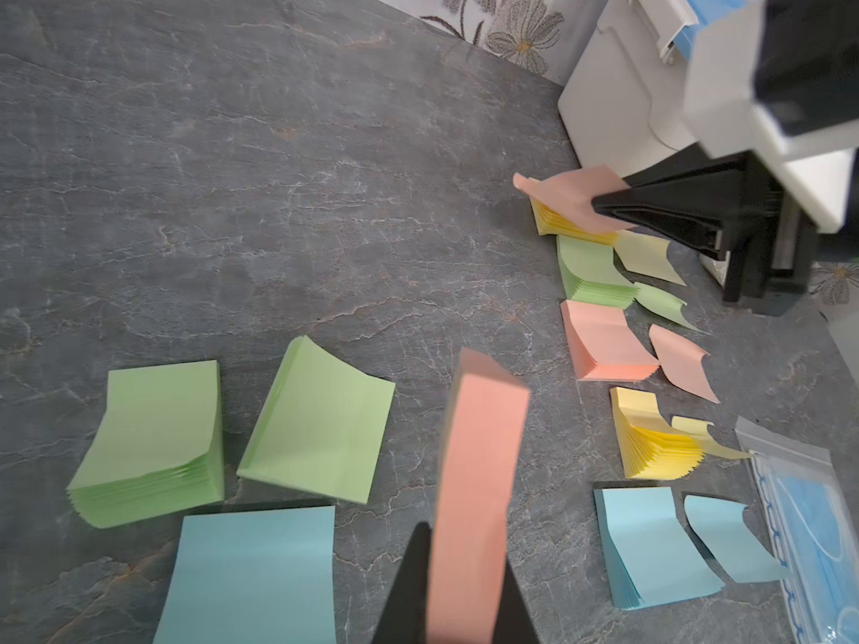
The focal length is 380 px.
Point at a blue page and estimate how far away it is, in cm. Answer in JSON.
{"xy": [248, 609], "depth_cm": 18.8}
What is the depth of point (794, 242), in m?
0.170
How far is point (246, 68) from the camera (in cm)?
34.5
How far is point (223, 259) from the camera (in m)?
0.267
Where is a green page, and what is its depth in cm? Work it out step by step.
Position in the image: (314, 447)
Edges: (265, 404), (383, 434)
Span in pixels = √((383 − 265)² + (434 − 404)²) = 122 px
Actual span ≈ 7.5 cm
Depth = focal length × actual span / span in pixels = 380 × 7.5 / 122 = 23.4 cm
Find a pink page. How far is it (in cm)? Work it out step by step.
Position in the image: (488, 402)
Edges: (436, 509), (506, 520)
Span in pixels = √((506 − 436)² + (520 − 509)²) = 71 px
Actual span ≈ 1.1 cm
Depth = focal length × actual span / span in pixels = 380 × 1.1 / 71 = 5.9 cm
